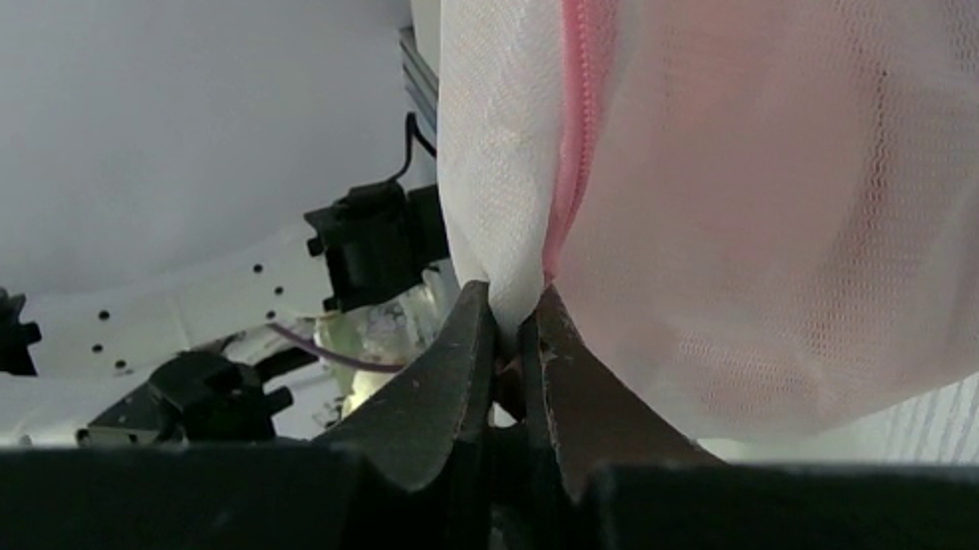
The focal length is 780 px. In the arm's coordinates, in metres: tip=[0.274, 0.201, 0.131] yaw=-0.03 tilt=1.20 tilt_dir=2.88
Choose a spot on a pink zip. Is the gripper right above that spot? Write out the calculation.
Pink zip: pixel (578, 2)
Spot straight below the gripper: (975, 164)
Offset right in the picture: about 0.009 m (measured in the arm's xy plane; from this camera angle, the point appears left of the landing spot)
Offset up in the picture: about 0.062 m
Picture right, in the arm's axes = (cos(yaw), sin(yaw)) = (cos(-0.03), sin(-0.03)) = (1.000, -0.030)
Picture up, in the arm's axes = (-sin(yaw), cos(yaw)) = (0.030, 1.000)
Move = offset right * picture right + offset up * picture up = 0.009 * (1.000, -0.030) + 0.062 * (0.030, 1.000) = (0.011, 0.062) m
Goal = tip + move = (0.274, 0.201) + (0.011, 0.062) = (0.285, 0.263) m
Distance to move = sqrt(0.011^2 + 0.062^2) = 0.063 m
Lined up (within 0.02 m)? 0.063 >= 0.02, so no
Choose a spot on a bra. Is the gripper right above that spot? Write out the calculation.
Bra: pixel (852, 84)
Spot straight below the gripper: (975, 164)
Offset right in the picture: about 0.007 m (measured in the arm's xy plane; from this camera angle, the point appears left of the landing spot)
Offset up in the picture: about 0.037 m
Picture right, in the arm's axes = (cos(yaw), sin(yaw)) = (cos(-0.03), sin(-0.03)) = (1.000, -0.030)
Picture up, in the arm's axes = (-sin(yaw), cos(yaw)) = (0.030, 1.000)
Move = offset right * picture right + offset up * picture up = 0.007 * (1.000, -0.030) + 0.037 * (0.030, 1.000) = (0.008, 0.037) m
Goal = tip + move = (0.274, 0.201) + (0.008, 0.037) = (0.282, 0.238) m
Distance to move = sqrt(0.008^2 + 0.037^2) = 0.038 m
Lined up (within 0.02 m)? 0.038 >= 0.02, so no
